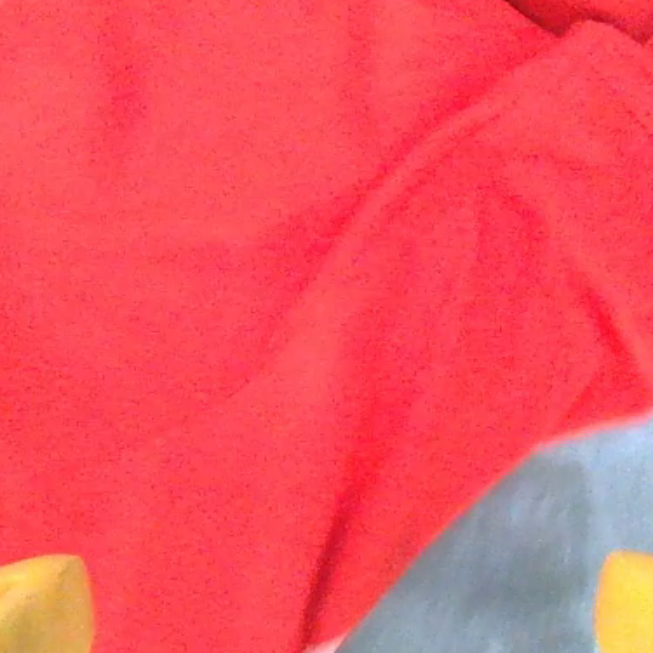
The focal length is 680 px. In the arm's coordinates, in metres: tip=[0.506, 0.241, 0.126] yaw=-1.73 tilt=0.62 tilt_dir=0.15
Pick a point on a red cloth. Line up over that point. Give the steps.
Red cloth: at (258, 227)
Where the gripper would land: (422, 501)
Offset right in the image ≈ -0.051 m
Offset up in the image ≈ 0.085 m
Image right, in the arm's axes = (cos(yaw), sin(yaw)) = (cos(-1.73), sin(-1.73)) = (-0.159, -0.987)
Image up, in the arm's axes = (-sin(yaw), cos(yaw)) = (0.987, -0.159)
Move = offset right × image right + offset up × image up = -0.051 × (-0.159, -0.987) + 0.085 × (0.987, -0.159) = (0.092, 0.037) m
New position = tip + move = (0.506, 0.241) + (0.092, 0.037) = (0.598, 0.278) m
Distance to move = √(0.092² + 0.037²) = 0.099 m
Lined up before moving (within 0.02 m)? 0.099 ≥ 0.02, so no
